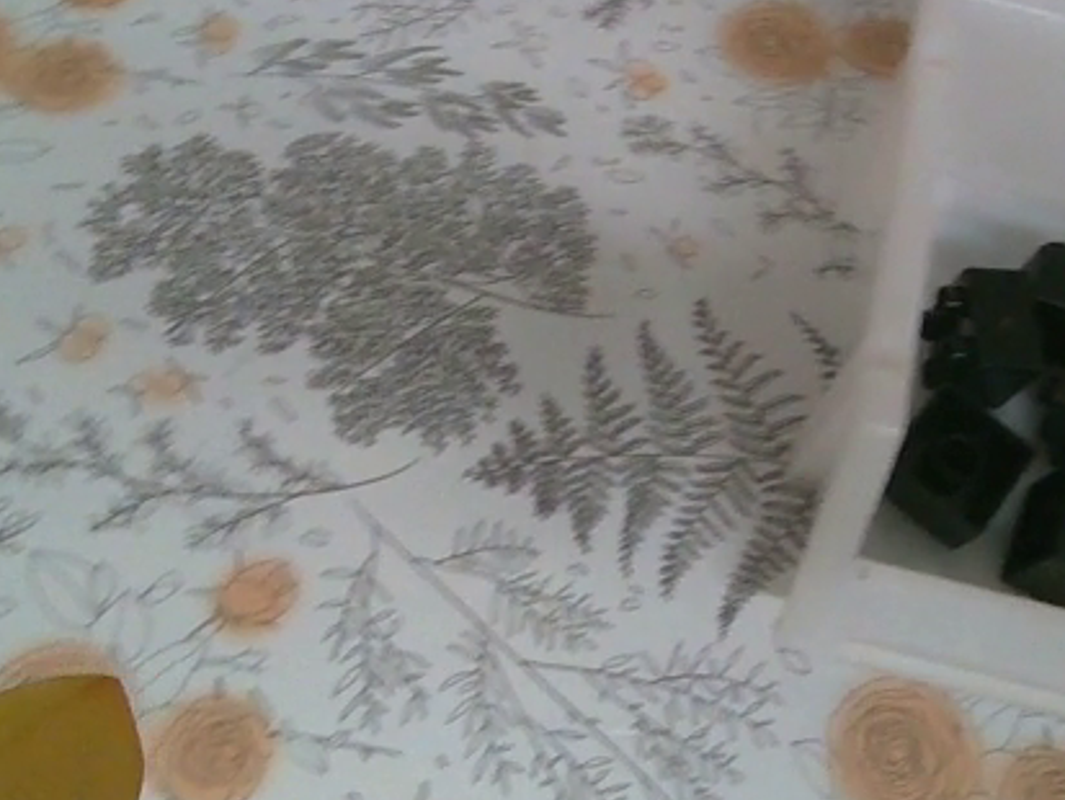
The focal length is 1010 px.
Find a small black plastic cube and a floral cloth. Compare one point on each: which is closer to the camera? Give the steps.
Small black plastic cube: at (960, 463), depth ≈ 27.4 cm
Floral cloth: at (326, 282), depth ≈ 30.5 cm
Comparison: 27.4 < 30.5
Closer to the camera: small black plastic cube
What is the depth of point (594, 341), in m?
0.305
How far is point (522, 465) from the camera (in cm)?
28.7
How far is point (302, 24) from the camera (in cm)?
34.6
